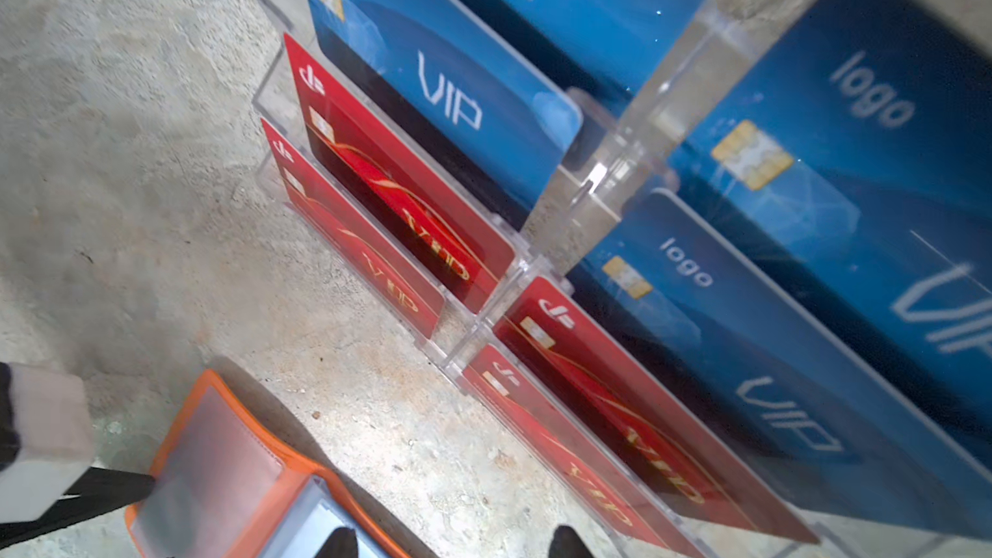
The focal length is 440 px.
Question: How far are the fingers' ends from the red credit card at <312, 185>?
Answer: 12.1 centimetres

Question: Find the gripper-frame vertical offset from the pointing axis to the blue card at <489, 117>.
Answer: 7.8 centimetres up

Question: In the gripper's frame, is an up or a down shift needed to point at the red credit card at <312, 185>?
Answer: up

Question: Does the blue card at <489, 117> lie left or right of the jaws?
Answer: right

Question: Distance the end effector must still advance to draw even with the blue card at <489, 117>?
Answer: 4.6 centimetres

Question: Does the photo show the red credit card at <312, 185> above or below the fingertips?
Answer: above

